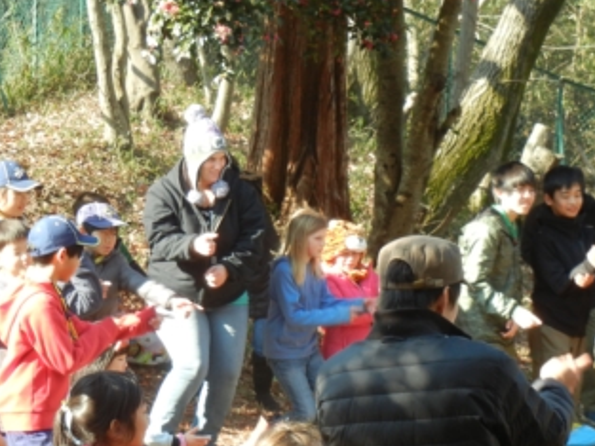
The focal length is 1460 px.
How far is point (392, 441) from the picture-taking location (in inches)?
158

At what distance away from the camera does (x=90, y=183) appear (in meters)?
14.0

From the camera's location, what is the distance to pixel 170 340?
778 cm

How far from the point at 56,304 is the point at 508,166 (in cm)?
369

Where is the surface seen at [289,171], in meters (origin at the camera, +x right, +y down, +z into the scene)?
(-0.06, -0.40, 11.56)

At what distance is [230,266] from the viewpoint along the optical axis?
7854 millimetres

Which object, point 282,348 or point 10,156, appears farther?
point 10,156

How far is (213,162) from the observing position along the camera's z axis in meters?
7.93

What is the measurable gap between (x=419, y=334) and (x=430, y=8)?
16.7 meters

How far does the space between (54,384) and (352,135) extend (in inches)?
448

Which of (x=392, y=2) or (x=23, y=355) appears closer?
(x=23, y=355)

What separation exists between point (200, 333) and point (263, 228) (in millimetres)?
734

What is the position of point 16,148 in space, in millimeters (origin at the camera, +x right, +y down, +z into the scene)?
(-2848, -751, 14759)

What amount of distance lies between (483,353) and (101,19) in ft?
37.6

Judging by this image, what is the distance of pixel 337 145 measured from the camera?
38.1ft

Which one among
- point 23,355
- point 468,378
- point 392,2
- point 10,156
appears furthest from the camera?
point 10,156

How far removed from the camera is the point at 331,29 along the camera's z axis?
9922 millimetres

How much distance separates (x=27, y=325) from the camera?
5832 millimetres

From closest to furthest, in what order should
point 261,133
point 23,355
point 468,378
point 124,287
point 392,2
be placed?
point 468,378
point 23,355
point 124,287
point 392,2
point 261,133

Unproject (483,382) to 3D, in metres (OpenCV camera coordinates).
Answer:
(0.51, 0.43, 3.97)

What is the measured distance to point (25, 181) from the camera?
7.09m

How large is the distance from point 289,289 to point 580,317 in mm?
1889

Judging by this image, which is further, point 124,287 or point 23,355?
point 124,287
